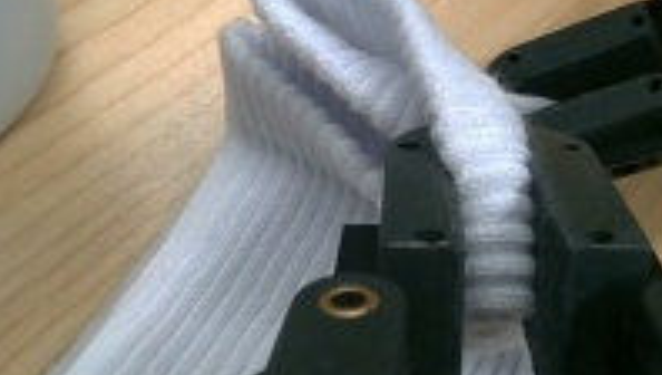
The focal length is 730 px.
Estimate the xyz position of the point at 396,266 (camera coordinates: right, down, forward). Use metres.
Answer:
(0.007, 0.009, 0.080)

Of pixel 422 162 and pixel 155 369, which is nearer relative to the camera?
pixel 422 162

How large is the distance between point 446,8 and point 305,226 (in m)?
0.107

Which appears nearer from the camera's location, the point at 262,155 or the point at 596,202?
the point at 596,202

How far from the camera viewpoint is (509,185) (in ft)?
0.323

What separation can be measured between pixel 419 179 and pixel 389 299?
0.027 metres

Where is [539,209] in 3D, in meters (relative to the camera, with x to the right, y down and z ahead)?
(0.027, 0.003, 0.091)

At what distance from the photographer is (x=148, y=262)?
0.228m

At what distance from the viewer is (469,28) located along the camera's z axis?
27.0cm

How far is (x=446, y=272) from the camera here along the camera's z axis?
80 mm

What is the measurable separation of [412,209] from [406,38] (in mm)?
73

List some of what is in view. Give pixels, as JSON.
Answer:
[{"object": "sock", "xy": [406, 82]}]

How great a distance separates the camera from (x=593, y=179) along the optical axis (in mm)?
92

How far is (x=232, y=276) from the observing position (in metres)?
0.224

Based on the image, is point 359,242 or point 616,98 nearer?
point 359,242

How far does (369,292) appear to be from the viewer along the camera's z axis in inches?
2.94

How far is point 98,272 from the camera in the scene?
22.7 cm

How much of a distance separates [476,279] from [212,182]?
5.88 inches
